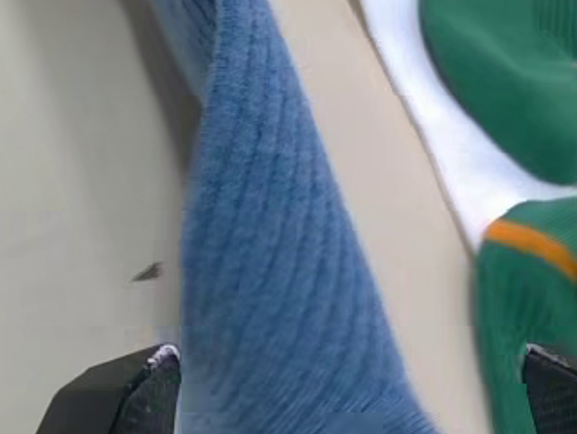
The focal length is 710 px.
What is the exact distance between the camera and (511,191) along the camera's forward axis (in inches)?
8.39

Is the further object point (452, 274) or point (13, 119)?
point (452, 274)

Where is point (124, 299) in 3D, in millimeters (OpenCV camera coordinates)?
(-32, 17, 140)

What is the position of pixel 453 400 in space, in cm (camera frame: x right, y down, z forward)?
(3.9, 4.4, 16.3)

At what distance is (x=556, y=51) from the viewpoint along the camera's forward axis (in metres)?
0.248

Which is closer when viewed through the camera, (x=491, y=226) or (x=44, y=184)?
(x=44, y=184)

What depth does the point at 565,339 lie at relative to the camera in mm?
182

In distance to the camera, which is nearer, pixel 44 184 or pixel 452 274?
pixel 44 184

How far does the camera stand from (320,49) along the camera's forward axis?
0.213 m

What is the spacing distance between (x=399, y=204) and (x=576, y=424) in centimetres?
11.4

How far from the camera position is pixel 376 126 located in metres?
0.207

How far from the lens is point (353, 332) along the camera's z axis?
0.394ft

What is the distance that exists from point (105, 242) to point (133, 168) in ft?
0.068

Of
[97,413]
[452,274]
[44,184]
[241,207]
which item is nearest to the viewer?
[97,413]

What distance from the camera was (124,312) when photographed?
13.8 cm

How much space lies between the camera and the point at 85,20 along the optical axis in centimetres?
17.6

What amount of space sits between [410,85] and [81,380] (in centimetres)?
15.9

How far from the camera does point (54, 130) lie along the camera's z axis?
0.509ft

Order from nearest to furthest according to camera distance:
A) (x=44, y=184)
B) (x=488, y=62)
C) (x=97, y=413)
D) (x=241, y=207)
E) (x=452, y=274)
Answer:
(x=97, y=413) → (x=241, y=207) → (x=44, y=184) → (x=452, y=274) → (x=488, y=62)

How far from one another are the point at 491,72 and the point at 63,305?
15.2 cm

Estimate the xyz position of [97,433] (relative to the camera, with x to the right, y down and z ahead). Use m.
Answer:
(-0.020, 0.022, 0.071)
